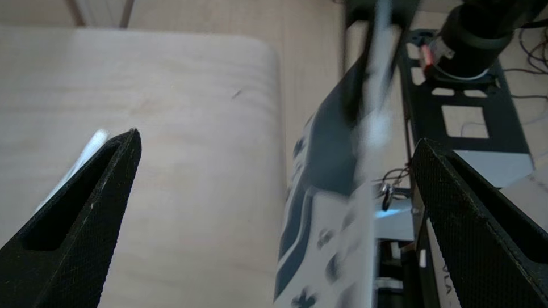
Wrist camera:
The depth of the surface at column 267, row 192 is 28.3 centimeters.
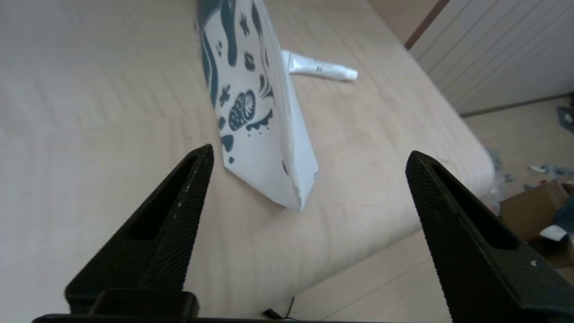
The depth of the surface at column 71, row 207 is 14.4 centimeters.
